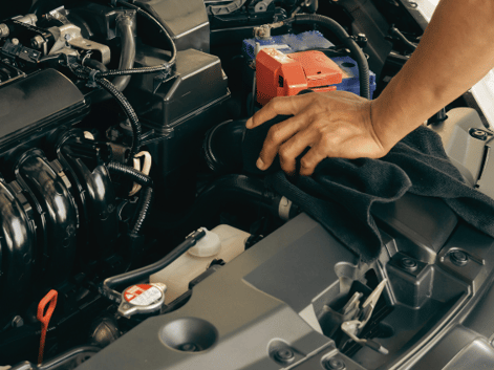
Does point (413, 13) appear closer to the camera than the coolant reservoir at (200, 259) in this picture?

no

what is distance of point (336, 227) to the camera
(Unit: meters)

1.27 m

Measure the straight-line distance from point (413, 13) to the coolant reservoir at (200, 259). (Unit: meters)

0.73 m

